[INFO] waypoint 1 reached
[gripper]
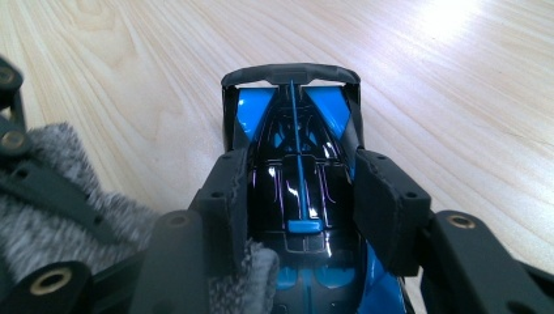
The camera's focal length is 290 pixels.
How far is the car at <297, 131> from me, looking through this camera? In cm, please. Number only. 10.8
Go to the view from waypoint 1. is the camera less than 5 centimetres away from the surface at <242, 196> no
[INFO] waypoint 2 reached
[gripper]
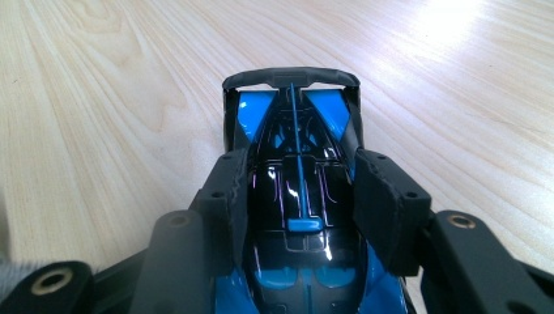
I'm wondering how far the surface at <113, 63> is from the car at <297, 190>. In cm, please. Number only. 19.6
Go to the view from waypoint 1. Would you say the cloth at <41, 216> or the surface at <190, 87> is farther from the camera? surface at <190, 87>
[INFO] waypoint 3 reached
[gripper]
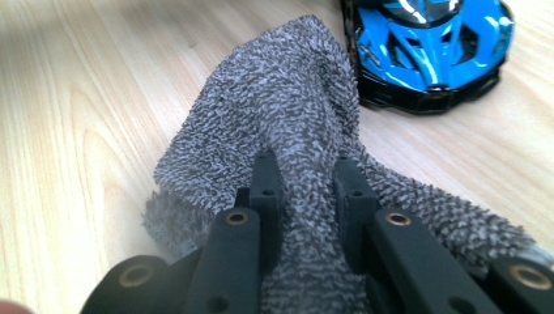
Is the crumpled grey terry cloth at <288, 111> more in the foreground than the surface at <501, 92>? yes
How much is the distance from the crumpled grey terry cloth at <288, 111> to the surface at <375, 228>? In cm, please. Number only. 4.6
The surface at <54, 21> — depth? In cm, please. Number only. 22.7
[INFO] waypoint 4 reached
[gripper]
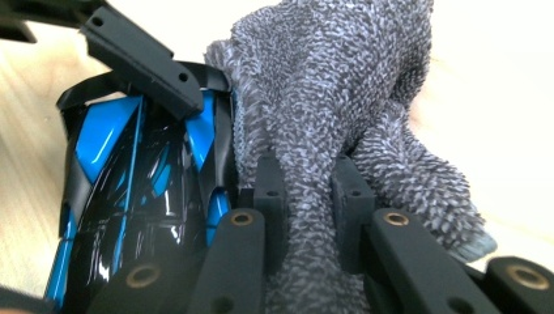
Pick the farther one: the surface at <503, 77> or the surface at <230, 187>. surface at <503, 77>
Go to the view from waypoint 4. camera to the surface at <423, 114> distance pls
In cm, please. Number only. 13.0
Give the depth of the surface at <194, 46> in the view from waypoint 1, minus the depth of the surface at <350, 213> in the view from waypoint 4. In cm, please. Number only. 14.8
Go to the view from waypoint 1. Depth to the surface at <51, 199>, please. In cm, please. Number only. 9.1
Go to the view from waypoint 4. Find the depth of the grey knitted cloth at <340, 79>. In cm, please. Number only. 7.9
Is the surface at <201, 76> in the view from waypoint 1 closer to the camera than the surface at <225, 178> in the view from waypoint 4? no
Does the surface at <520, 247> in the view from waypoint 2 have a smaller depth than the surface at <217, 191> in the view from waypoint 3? no
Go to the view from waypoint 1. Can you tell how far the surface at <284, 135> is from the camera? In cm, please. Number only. 10.8
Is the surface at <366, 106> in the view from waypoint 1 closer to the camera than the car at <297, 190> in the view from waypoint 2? no
